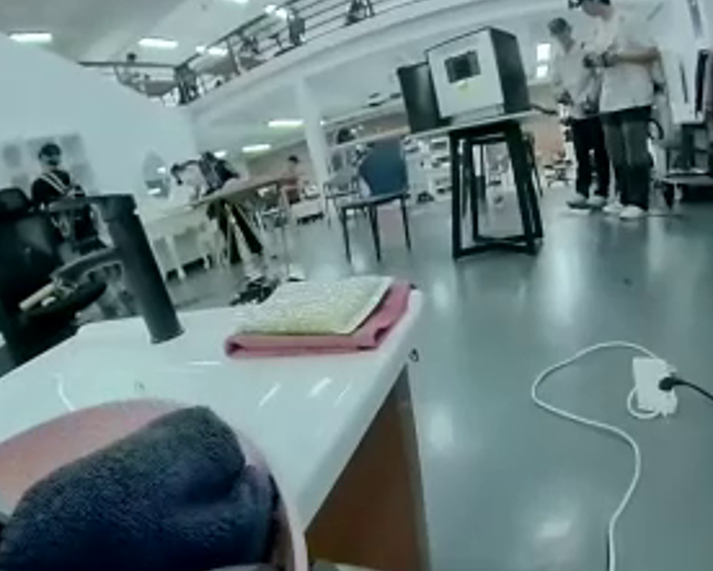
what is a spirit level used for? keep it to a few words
checking if a surface is level

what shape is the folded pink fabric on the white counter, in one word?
rectangular

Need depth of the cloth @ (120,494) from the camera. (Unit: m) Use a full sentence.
From the look of it, the cloth @ (120,494) is 0.087 metres from the camera.

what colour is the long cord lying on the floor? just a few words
it's white

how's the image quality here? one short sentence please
the photo is a bit blurry and has a cool greenish tint.

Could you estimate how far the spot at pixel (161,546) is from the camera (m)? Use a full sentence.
In camera coordinates, the spot at pixel (161,546) has a depth of 0.076 metres.

